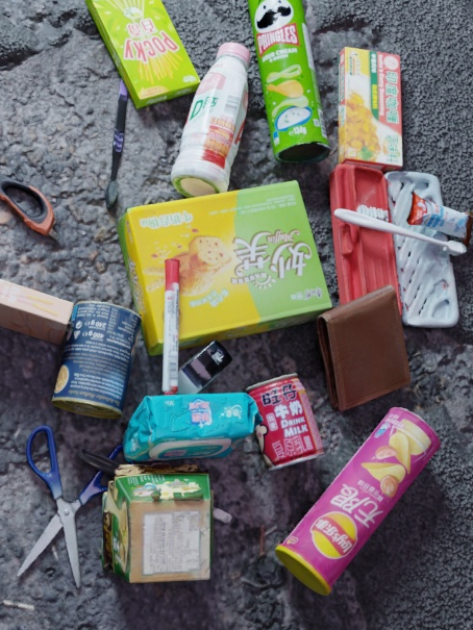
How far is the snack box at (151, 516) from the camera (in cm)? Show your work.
Edge pixels: (157, 466), (157, 582)
Actual size across the line of sight ≈ 11.5 cm
Size in pixels = 582 − 466 = 116 px
Focal length ≈ 960 px
Depth = focal length × actual size / size in pixels = 960 × 11.5 / 116 = 95.2 cm
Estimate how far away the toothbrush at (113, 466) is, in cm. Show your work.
Edge pixels: (78, 452), (231, 523)
Actual size across the line of sight ≈ 17.7 cm
Size in pixels = √((231 − 78)² + (523 − 452)²) = 169 px
Depth = focal length × actual size / size in pixels = 960 × 17.7 / 169 = 100.5 cm
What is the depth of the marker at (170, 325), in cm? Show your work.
Edge pixels: (173, 258), (169, 394)
Actual size across the line of sight ≈ 14.3 cm
Size in pixels = √((173 − 169)² + (394 − 258)²) = 136 px
Depth = focal length × actual size / size in pixels = 960 × 14.3 / 136 = 100.9 cm
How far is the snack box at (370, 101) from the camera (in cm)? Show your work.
Edge pixels: (371, 50), (371, 165)
Actual size across the line of sight ≈ 14.5 cm
Size in pixels = 165 − 50 = 115 px
Depth = focal length × actual size / size in pixels = 960 × 14.5 / 115 = 121.0 cm
